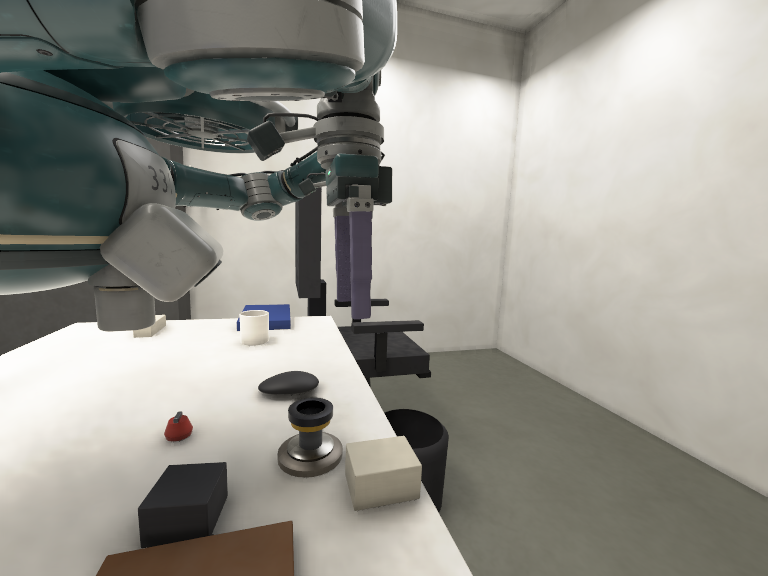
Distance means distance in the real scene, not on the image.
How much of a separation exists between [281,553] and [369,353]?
4.011 feet

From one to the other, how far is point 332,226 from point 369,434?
241.2cm

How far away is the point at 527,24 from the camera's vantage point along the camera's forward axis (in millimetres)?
2917

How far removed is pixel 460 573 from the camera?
0.35m

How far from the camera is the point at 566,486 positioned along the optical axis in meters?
1.55

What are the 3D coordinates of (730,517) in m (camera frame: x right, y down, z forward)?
(1.442, 0.955, 1.408)

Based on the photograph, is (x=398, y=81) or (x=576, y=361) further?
(x=398, y=81)

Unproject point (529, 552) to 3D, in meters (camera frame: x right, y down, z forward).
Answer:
(0.522, 0.949, 1.213)

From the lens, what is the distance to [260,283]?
275.5 centimetres

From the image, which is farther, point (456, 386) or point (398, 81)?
point (398, 81)

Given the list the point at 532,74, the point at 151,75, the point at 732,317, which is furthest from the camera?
the point at 532,74

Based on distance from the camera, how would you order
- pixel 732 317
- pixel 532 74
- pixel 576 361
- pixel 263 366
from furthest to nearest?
pixel 532 74 → pixel 576 361 → pixel 732 317 → pixel 263 366

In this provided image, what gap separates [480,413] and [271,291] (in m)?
1.84

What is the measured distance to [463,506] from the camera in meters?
1.41

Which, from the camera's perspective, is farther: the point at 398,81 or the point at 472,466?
the point at 398,81

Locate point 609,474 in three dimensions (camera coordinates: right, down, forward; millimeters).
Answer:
(1095, 905, 1642)

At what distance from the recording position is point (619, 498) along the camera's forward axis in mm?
1489

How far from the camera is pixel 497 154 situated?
3.16 meters

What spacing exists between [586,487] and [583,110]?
2442 millimetres

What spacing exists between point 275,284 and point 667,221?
8.774 feet

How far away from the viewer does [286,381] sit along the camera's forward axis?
2.362ft

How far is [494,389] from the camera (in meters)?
2.53

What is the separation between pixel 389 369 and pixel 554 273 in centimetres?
187.2
